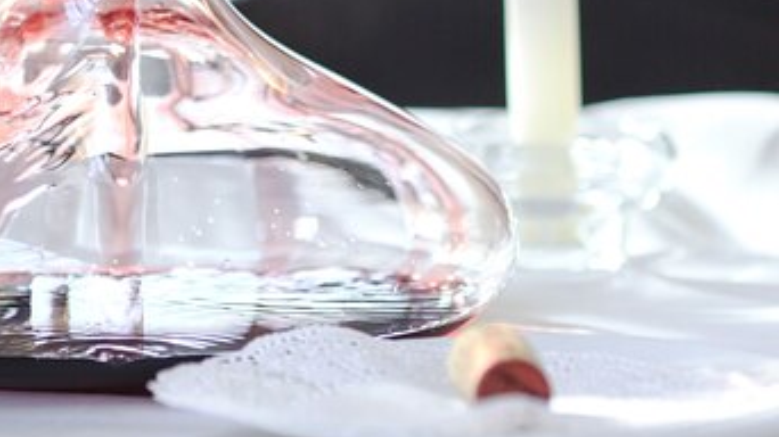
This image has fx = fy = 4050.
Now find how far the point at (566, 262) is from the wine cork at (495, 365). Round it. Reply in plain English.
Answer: Around 0.23 metres, point to point.
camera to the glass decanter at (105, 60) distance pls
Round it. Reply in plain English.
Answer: Its depth is about 1.09 metres.
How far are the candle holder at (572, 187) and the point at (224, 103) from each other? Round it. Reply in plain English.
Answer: It's about 0.19 metres.
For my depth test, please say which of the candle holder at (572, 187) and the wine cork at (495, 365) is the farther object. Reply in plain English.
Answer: The candle holder is farther.
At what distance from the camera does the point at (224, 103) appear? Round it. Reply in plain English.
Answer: Looks like 1.10 metres.
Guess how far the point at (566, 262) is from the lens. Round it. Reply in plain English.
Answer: It's roughly 1.19 metres from the lens.
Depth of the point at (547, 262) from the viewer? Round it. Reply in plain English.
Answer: It's roughly 1.19 metres from the lens.
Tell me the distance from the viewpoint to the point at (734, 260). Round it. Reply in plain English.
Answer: About 1.19 metres.
